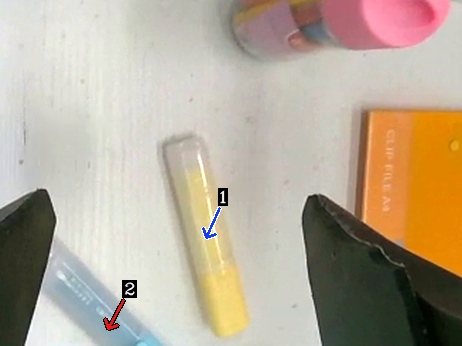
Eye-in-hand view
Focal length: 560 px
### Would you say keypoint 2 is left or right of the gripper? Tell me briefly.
For keypoint 2, it's left.

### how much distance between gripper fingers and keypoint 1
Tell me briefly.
Something like 16.7 cm.

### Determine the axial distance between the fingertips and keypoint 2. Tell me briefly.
Estimated 3.0 cm.

